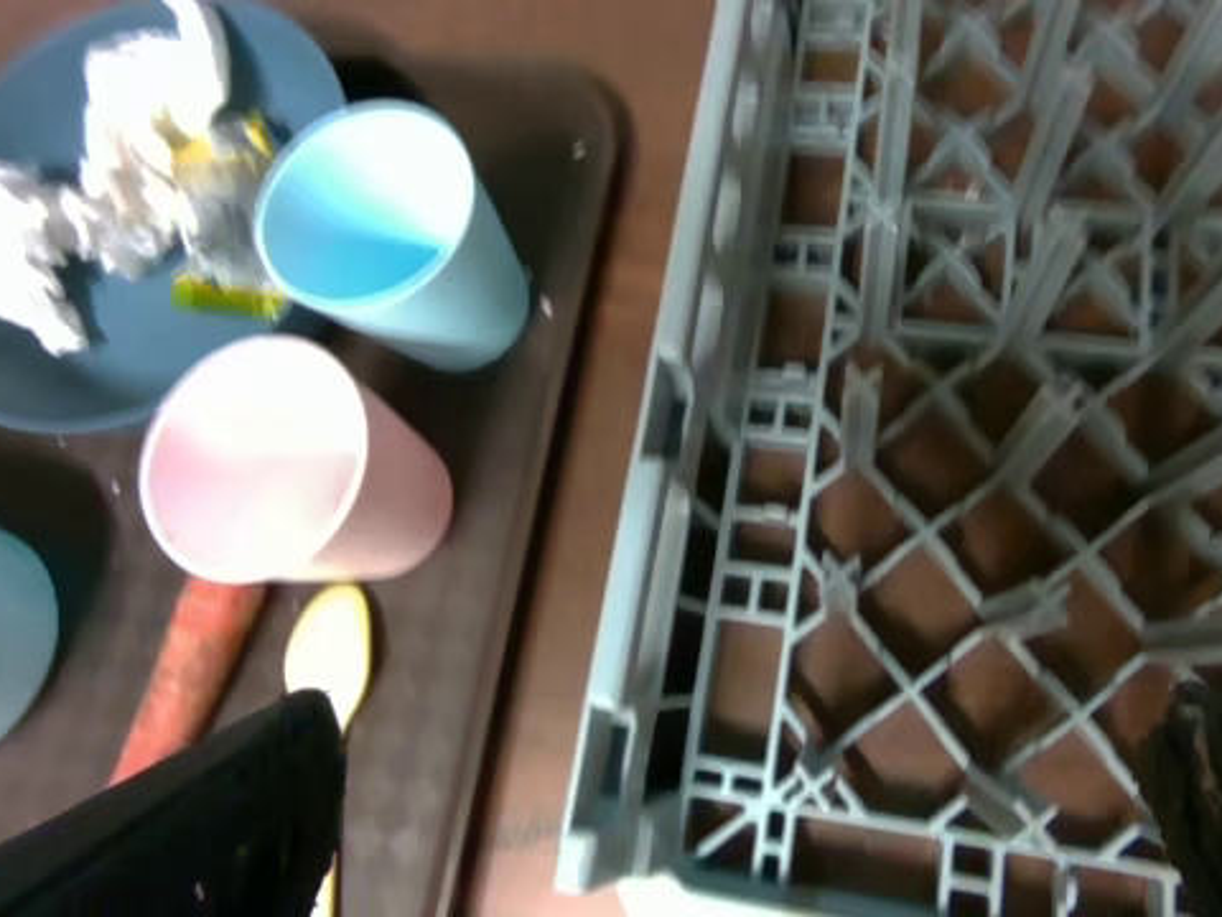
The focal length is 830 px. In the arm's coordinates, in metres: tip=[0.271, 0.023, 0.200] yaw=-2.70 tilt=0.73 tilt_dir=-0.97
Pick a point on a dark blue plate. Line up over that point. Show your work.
Dark blue plate: at (92, 390)
Spot straight below the gripper: (812, 723)
Offset right in the image ~ -0.308 m
Offset up in the image ~ 0.131 m
Image right, in the arm's axes = (cos(yaw), sin(yaw)) = (cos(-2.70), sin(-2.70)) = (-0.904, -0.427)
Image up, in the arm's axes = (-sin(yaw), cos(yaw)) = (0.427, -0.904)
Move = offset right * image right + offset up * image up = -0.308 * (-0.904, -0.427) + 0.131 * (0.427, -0.904) = (0.334, 0.013) m
Goal = tip + move = (0.271, 0.023) + (0.334, 0.013) = (0.605, 0.036) m
Length of the move = sqrt(0.334**2 + 0.013**2) = 0.334 m
Already lined up (within 0.02 m)? 0.334 >= 0.02, so no
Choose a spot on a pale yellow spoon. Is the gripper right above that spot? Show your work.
Pale yellow spoon: at (329, 640)
Spot straight below the gripper: (812, 723)
Offset right in the image ~ -0.184 m
Offset up in the image ~ 0.027 m
Image right, in the arm's axes = (cos(yaw), sin(yaw)) = (cos(-2.70), sin(-2.70)) = (-0.904, -0.427)
Image up, in the arm's axes = (-sin(yaw), cos(yaw)) = (0.427, -0.904)
Move = offset right * image right + offset up * image up = -0.184 * (-0.904, -0.427) + 0.027 * (0.427, -0.904) = (0.178, 0.054) m
Goal = tip + move = (0.271, 0.023) + (0.178, 0.054) = (0.449, 0.077) m
Length of the move = sqrt(0.178**2 + 0.054**2) = 0.186 m
Lined up (within 0.02 m)? 0.186 >= 0.02, so no
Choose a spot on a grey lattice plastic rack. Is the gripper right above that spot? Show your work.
Grey lattice plastic rack: at (1101, 436)
Spot straight below the gripper: (812, 723)
Offset right in the image ~ 0.106 m
Offset up in the image ~ 0.100 m
Image right, in the arm's axes = (cos(yaw), sin(yaw)) = (cos(-2.70), sin(-2.70)) = (-0.904, -0.427)
Image up, in the arm's axes = (-sin(yaw), cos(yaw)) = (0.427, -0.904)
Move = offset right * image right + offset up * image up = 0.106 * (-0.904, -0.427) + 0.100 * (0.427, -0.904) = (-0.053, -0.136) m
Goal = tip + move = (0.271, 0.023) + (-0.053, -0.136) = (0.218, -0.113) m
Length of the move = sqrt((-0.053)**2 + (-0.136)**2) = 0.146 m
Lined up (within 0.02 m)? 0.146 >= 0.02, so no
